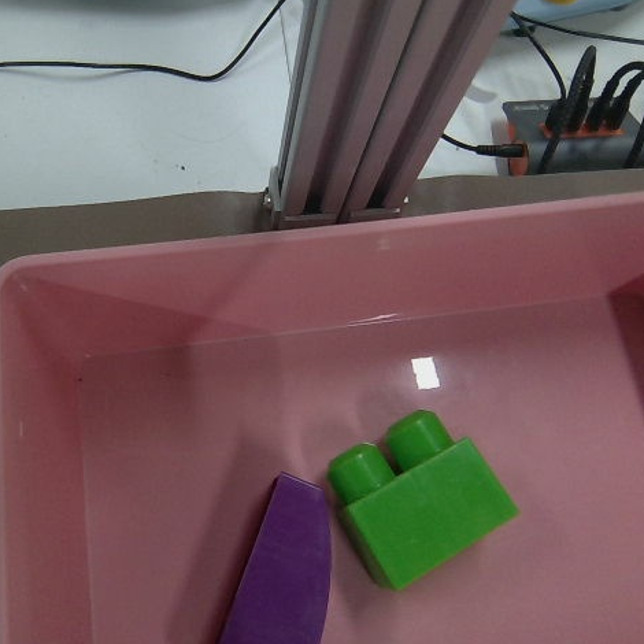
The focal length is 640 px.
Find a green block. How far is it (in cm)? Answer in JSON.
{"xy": [424, 514], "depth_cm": 26.9}
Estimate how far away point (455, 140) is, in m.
0.46
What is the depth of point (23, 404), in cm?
23.2
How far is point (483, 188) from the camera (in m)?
0.36
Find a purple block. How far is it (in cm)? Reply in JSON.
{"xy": [281, 570], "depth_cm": 26.0}
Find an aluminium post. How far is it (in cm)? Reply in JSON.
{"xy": [387, 96], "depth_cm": 24.1}
